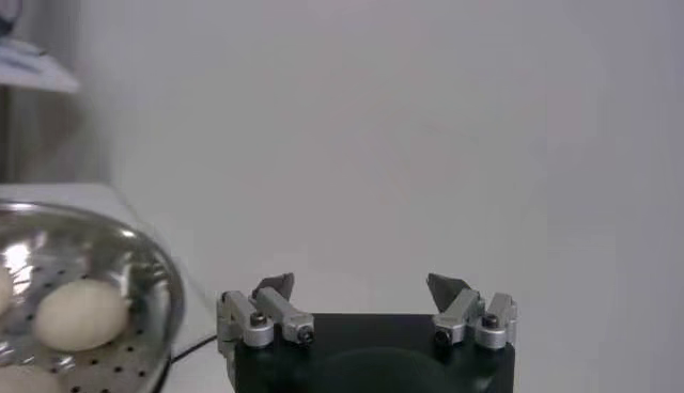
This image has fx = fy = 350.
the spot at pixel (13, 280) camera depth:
14.5 in.
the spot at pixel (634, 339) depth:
12.2 in.
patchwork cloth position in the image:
Not in view.
